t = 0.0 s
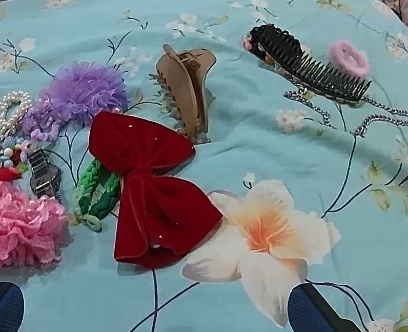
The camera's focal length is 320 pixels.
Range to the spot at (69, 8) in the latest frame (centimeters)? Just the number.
42.0
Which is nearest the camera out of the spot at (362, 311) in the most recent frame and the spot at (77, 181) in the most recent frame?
spot at (362, 311) in the most recent frame
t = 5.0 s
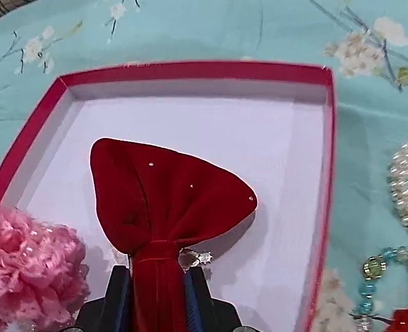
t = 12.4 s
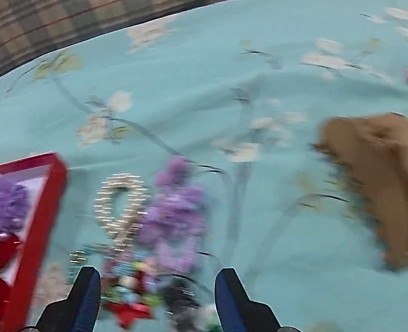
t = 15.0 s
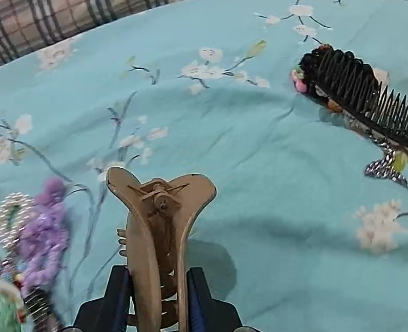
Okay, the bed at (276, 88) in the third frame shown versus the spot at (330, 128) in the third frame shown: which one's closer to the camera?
spot at (330, 128) in the third frame shown
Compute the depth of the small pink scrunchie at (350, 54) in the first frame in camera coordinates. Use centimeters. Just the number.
32.2
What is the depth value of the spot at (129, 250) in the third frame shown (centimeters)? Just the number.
23.9
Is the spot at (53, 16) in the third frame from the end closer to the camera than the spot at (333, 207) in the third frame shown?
No.
